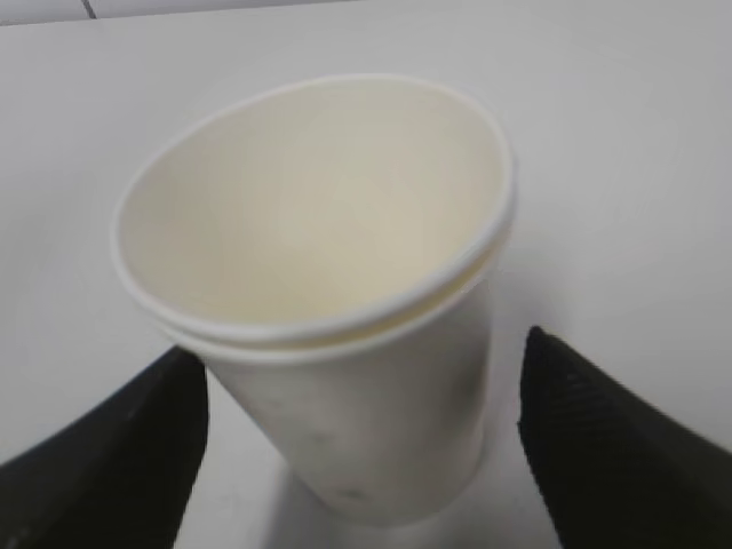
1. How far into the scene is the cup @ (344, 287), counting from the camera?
14.0 centimeters
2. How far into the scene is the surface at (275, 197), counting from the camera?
12.8 centimeters
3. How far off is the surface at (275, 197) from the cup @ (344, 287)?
2.9 centimeters
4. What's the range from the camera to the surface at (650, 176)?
21.0 centimeters
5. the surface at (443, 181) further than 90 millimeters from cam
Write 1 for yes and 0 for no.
1
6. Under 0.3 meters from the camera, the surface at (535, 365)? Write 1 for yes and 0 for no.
1
